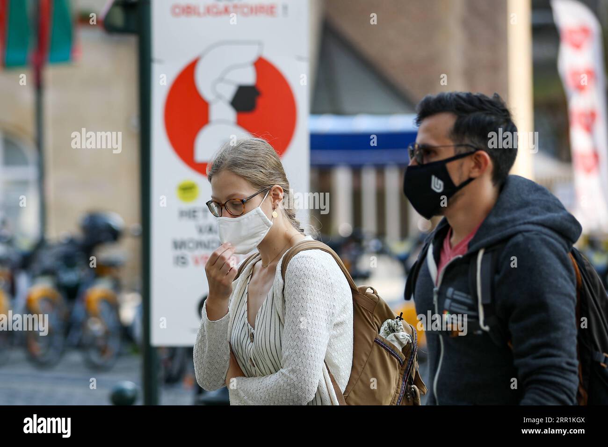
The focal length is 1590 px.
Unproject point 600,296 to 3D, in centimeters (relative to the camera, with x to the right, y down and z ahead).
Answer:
(84, 21, 453)

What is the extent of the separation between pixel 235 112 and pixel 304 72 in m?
0.38

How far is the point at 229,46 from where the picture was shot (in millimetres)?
7504

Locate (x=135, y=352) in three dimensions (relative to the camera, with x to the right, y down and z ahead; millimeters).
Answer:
(-2200, 1681, 20766)

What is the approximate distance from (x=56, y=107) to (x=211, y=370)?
30.3 meters

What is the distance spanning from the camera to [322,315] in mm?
3904

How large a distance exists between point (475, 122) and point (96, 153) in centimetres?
2916

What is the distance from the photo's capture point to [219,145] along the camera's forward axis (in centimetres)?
748

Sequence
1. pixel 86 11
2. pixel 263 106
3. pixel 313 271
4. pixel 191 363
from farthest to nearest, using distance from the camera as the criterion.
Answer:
pixel 86 11
pixel 191 363
pixel 263 106
pixel 313 271

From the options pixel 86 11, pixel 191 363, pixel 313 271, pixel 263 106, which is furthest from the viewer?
pixel 86 11

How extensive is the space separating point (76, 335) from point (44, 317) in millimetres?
471

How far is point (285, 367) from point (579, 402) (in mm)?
891

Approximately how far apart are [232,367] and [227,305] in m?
0.19

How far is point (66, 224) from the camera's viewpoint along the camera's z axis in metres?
34.0

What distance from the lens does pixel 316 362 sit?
3846mm

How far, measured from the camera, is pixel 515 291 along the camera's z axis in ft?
14.1

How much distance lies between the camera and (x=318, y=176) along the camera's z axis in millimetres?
37781

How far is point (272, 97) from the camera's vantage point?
7422 mm

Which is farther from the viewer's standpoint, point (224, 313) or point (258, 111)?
point (258, 111)

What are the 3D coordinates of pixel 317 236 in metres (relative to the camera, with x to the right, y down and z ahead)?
(0.04, 0.04, 5.11)

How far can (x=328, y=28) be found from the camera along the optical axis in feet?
130

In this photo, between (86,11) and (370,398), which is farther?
(86,11)
